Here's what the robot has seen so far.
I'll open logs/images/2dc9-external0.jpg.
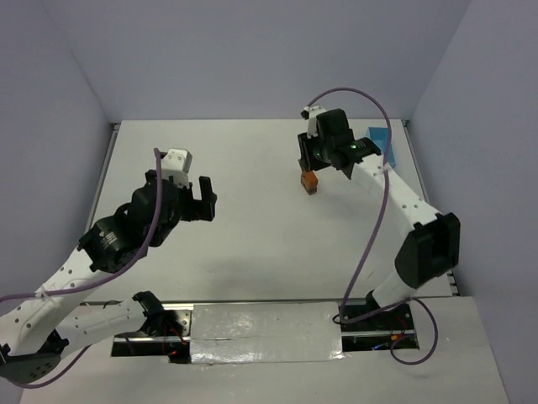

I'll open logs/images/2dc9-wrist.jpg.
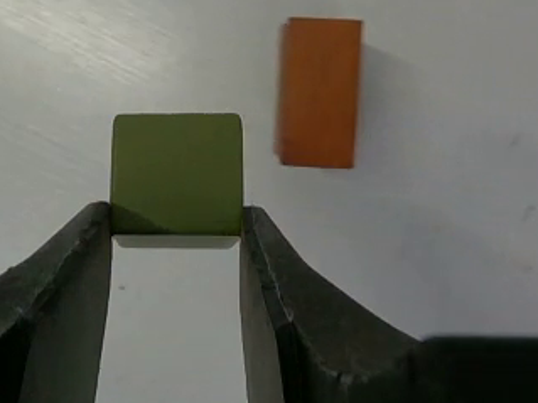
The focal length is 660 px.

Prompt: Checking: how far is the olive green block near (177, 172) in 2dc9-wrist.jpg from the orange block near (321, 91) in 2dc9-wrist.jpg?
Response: 5.1 inches

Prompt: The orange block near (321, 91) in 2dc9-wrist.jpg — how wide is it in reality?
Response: 1.3 inches

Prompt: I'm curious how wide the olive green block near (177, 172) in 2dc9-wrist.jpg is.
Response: 1.2 inches

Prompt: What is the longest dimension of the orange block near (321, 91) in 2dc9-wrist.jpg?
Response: 2.3 inches

